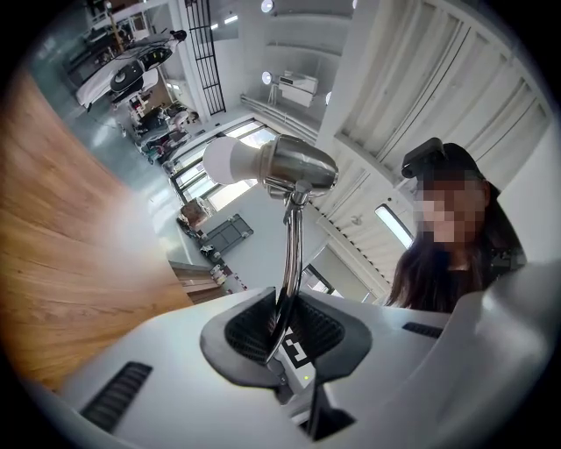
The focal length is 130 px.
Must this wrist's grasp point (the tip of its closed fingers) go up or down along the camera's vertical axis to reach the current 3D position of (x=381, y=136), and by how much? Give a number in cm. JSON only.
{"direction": "up", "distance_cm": 108.1}

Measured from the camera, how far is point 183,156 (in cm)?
415.1

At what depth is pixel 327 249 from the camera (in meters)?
3.148

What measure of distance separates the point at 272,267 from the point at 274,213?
127.2 cm

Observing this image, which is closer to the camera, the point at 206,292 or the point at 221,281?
the point at 206,292

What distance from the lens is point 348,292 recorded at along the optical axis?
2.852 metres

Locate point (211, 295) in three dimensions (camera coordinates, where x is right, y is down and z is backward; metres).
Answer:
(-1.034, 1.076, -1.721)

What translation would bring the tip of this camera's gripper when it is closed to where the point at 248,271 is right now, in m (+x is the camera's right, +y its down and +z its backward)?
(-0.692, 0.969, -2.588)

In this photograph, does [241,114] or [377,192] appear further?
[241,114]

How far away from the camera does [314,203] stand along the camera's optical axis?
319.4 cm

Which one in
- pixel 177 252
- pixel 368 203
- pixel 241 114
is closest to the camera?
pixel 177 252

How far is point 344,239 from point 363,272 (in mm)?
961

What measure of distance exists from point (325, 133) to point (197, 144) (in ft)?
17.091

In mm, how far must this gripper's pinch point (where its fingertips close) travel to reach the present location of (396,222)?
1905

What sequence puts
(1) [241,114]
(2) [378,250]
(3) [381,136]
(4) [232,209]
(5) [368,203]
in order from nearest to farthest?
(3) [381,136], (5) [368,203], (2) [378,250], (4) [232,209], (1) [241,114]

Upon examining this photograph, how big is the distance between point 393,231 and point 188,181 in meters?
5.344

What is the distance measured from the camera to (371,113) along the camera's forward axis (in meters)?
1.067

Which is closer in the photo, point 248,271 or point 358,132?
point 358,132

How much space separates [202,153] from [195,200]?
2632mm

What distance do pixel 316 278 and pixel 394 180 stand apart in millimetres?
2508

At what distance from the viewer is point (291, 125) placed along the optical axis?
4.421 m

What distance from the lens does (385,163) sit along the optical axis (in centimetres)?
134.5

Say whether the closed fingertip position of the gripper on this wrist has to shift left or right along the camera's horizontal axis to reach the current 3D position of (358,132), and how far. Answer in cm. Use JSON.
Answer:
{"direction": "right", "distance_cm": 99.0}

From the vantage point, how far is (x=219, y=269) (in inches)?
87.94

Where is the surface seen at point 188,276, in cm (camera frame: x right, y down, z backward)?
(-123.1, 71.4, -150.6)

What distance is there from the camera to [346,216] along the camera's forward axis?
2558mm

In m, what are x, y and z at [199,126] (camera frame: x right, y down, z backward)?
(-3.452, -4.140, -4.372)
